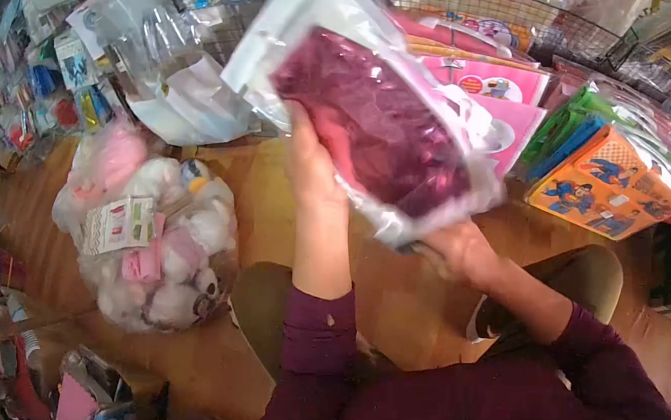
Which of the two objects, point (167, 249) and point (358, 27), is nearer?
point (358, 27)

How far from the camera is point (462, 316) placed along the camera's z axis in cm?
71.6

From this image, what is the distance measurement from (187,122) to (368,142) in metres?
0.62

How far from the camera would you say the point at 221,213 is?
783mm

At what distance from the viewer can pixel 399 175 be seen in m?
0.28

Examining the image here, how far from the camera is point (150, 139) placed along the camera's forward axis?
2.876ft

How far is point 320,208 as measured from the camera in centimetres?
29.1

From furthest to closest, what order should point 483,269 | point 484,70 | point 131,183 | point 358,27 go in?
point 131,183, point 484,70, point 483,269, point 358,27

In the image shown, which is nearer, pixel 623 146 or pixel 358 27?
pixel 358 27

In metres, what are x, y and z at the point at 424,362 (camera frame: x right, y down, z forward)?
(0.237, 0.414, 0.746)

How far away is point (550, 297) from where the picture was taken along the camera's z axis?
0.28 meters

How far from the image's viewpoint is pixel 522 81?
1.257 ft

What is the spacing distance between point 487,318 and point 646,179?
1.589 ft

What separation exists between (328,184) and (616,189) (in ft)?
1.79

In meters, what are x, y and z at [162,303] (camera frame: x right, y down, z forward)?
(-0.432, 0.216, 0.655)

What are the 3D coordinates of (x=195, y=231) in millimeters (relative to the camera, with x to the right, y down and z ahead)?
(-361, 49, 741)

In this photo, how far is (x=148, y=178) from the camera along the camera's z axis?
78.4 cm

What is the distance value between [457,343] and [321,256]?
611mm

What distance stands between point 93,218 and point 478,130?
0.83 m

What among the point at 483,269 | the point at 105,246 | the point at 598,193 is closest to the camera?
the point at 483,269

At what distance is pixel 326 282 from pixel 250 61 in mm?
231

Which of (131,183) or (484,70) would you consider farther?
(131,183)

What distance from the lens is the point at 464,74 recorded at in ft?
1.30
